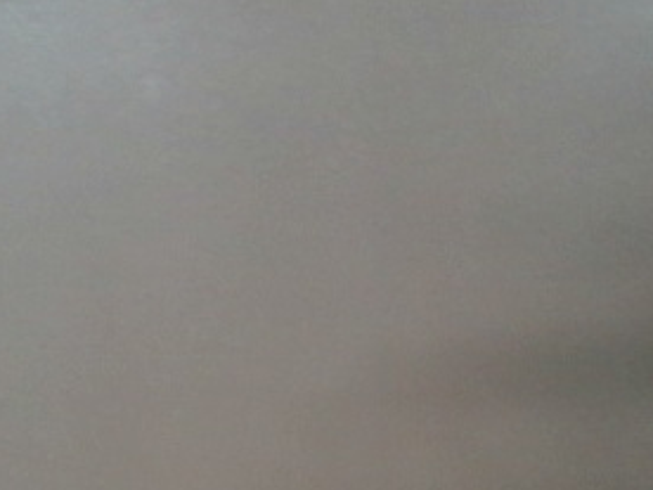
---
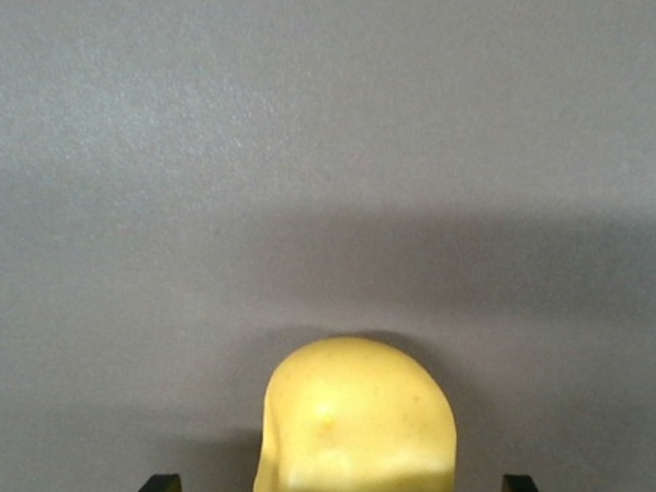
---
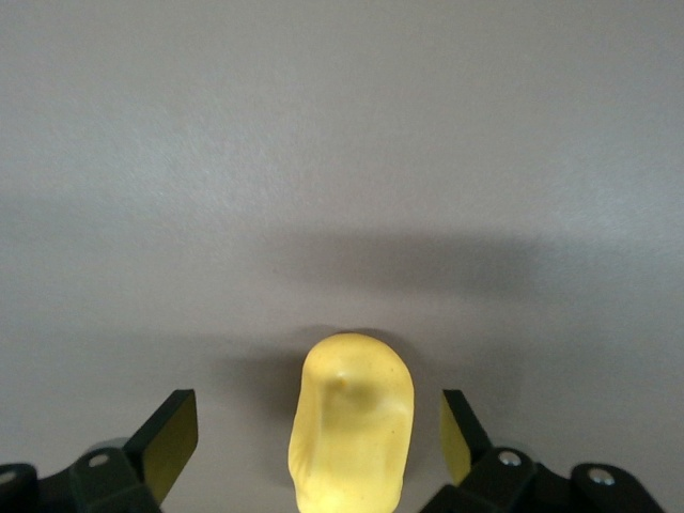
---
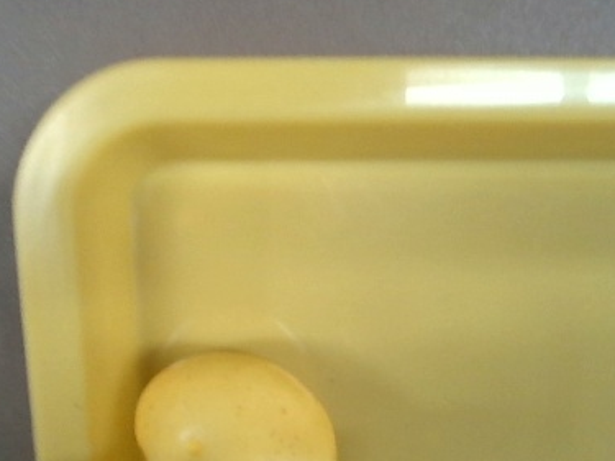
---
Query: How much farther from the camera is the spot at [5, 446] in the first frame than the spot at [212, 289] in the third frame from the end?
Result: 0.471 m
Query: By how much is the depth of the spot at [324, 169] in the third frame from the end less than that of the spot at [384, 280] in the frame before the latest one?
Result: 0.039 m
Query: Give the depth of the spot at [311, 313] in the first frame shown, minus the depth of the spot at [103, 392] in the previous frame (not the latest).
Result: 0.422 m
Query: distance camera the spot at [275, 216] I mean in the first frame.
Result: about 0.622 m
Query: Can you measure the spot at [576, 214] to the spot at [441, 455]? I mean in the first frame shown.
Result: about 0.189 m
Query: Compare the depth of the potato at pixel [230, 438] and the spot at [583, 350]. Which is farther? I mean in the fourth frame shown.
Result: the spot at [583, 350]
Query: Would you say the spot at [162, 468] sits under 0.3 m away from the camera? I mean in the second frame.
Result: yes
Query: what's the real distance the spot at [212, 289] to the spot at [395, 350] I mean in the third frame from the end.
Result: about 0.055 m
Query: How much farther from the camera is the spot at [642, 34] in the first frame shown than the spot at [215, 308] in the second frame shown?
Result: 0.437 m
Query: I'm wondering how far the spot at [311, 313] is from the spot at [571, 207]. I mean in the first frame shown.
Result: about 0.187 m
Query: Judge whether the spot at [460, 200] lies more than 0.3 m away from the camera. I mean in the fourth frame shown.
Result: no
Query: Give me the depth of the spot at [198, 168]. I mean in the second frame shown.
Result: about 0.169 m
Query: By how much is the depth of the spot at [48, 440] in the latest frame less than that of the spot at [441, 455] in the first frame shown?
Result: 0.468 m
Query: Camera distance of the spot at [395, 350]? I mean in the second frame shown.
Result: about 0.156 m
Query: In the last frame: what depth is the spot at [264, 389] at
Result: about 0.159 m
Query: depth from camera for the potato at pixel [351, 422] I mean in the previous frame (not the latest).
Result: about 0.168 m
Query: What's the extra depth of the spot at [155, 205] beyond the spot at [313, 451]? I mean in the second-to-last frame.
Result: about 0.029 m
